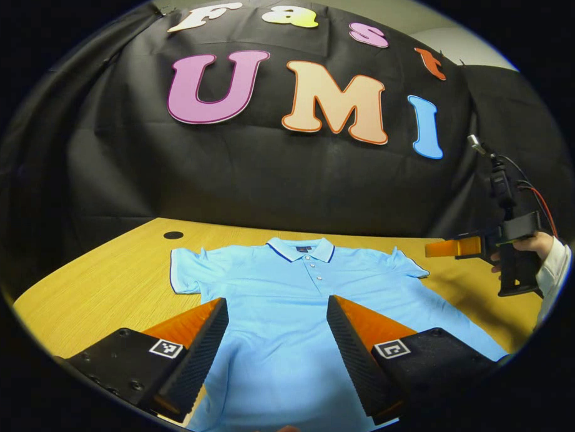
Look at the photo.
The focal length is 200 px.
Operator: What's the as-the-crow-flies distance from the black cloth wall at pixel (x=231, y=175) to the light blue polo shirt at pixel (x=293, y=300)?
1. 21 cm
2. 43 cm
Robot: 2.
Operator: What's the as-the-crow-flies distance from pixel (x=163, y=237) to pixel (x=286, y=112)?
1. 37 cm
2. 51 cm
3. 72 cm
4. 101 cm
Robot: 2.
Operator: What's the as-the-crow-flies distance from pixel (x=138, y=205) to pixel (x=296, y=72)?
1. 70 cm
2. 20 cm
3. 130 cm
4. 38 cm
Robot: 1.
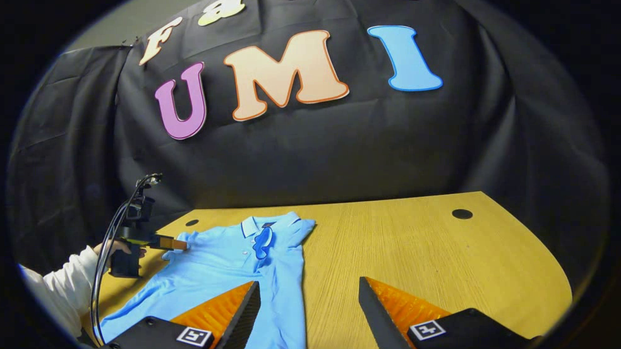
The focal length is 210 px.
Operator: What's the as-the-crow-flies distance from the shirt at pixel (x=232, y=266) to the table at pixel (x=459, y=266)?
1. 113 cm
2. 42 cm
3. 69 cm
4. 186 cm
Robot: 2.
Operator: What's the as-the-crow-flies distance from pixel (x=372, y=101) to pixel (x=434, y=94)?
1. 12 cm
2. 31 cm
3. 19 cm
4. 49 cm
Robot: 3.
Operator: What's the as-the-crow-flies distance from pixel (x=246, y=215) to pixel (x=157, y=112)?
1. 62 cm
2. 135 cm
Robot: 1.
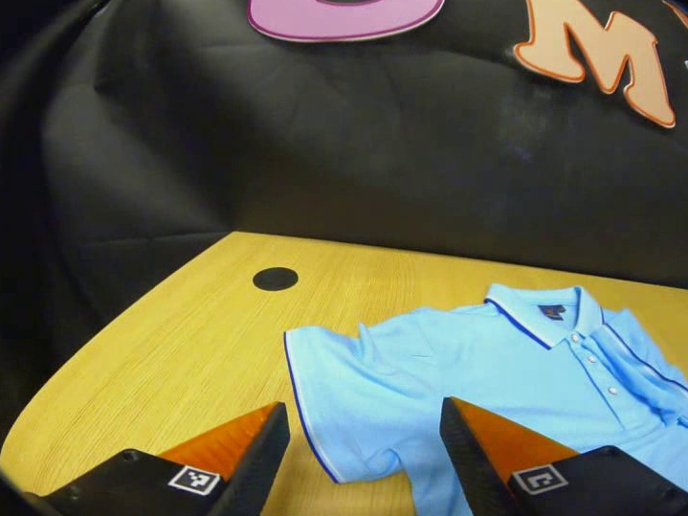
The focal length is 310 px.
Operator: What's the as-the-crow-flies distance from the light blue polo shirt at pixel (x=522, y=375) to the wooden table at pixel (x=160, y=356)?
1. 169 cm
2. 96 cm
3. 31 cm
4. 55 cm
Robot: 3.
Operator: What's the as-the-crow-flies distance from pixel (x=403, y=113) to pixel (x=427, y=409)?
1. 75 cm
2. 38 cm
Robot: 2.
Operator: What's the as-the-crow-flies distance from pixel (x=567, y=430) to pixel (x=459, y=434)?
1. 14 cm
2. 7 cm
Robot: 1.
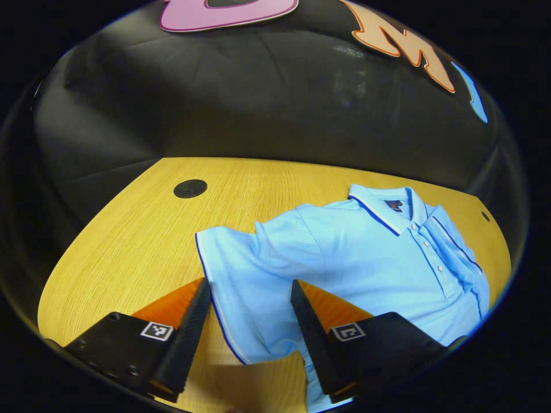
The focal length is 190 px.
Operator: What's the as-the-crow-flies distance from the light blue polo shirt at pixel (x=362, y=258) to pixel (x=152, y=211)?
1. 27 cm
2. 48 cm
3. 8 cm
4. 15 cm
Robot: 1.
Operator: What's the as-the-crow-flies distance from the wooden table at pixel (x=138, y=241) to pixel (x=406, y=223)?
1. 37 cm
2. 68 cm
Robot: 1.
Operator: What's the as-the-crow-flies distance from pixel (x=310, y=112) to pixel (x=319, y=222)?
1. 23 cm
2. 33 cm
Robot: 1.
